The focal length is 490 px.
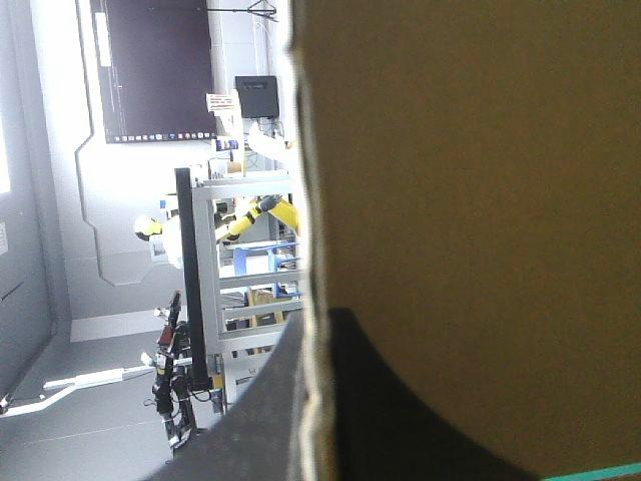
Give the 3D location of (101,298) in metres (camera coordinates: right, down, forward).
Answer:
(-2.106, 0.808, 4.894)

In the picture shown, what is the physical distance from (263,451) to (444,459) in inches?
0.89

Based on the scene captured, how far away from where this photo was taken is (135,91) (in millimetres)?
4520

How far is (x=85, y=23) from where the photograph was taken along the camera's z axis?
14.269 feet

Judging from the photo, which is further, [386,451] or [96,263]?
[96,263]

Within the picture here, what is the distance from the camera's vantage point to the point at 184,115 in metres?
4.657

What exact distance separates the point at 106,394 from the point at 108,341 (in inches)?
35.90

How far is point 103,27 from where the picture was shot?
14.316ft

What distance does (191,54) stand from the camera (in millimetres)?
4568

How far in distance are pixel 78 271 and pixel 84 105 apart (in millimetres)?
1566

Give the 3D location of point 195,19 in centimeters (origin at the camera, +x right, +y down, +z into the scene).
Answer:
(-109.3, -178.0, 451.8)

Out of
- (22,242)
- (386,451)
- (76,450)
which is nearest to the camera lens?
(386,451)

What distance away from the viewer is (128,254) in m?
4.847

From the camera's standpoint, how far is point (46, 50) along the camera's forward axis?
4.395m

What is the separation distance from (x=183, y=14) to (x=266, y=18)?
30.00 inches

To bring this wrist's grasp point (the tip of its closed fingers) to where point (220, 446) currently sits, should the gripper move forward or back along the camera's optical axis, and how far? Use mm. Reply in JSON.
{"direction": "back", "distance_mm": 54}

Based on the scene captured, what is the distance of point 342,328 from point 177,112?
4.820 m

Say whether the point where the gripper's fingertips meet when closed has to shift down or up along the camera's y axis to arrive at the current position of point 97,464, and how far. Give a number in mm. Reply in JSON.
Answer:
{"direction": "down", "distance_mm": 1650}

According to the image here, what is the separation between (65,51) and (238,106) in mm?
1564

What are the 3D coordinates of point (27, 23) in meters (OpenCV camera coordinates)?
(-2.501, -1.667, 4.333)

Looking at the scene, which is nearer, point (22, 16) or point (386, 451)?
point (386, 451)

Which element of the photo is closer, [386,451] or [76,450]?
[386,451]

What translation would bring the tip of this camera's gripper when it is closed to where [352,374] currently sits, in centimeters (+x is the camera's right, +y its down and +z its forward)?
(0.5, -0.4, -3.4)

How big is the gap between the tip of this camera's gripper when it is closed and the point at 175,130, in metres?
4.806

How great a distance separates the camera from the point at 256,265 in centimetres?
453.5

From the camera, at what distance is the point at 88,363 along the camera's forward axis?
4.528 m

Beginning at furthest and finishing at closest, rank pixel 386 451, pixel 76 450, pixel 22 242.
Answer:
pixel 22 242, pixel 76 450, pixel 386 451
